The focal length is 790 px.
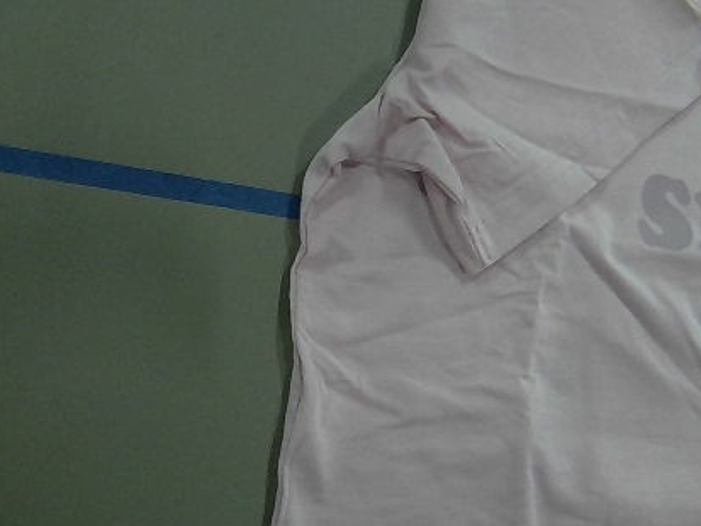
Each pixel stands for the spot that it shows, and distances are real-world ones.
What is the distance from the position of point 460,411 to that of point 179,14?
0.19m

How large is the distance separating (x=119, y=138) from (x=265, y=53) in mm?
68

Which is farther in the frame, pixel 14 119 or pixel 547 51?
pixel 547 51

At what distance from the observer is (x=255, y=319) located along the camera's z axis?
0.990ft

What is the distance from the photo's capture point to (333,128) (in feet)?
1.06

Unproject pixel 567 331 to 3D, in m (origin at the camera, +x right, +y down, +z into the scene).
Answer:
(0.090, 0.028, 0.326)

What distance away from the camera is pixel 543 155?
1.107ft

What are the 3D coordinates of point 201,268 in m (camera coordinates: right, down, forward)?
(-0.057, 0.002, 0.301)

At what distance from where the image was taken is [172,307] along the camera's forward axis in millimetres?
296

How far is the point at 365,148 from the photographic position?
0.32 metres

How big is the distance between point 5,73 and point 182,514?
0.18 metres

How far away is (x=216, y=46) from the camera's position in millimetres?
318

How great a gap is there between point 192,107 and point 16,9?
76mm

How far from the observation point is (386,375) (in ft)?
1.01

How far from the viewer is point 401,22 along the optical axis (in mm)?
337

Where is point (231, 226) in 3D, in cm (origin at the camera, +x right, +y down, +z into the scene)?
(-4.6, -1.4, 30.6)

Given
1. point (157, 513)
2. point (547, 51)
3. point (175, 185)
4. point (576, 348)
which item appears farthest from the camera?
point (547, 51)

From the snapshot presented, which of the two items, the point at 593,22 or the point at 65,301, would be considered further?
the point at 593,22

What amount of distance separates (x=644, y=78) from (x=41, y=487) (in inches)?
11.85

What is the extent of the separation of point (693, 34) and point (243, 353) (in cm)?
25.6

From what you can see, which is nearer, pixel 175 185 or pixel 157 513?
pixel 157 513

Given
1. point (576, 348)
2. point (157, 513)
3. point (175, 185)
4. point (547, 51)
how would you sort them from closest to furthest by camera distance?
point (157, 513) → point (175, 185) → point (576, 348) → point (547, 51)

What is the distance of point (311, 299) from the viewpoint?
1.002ft
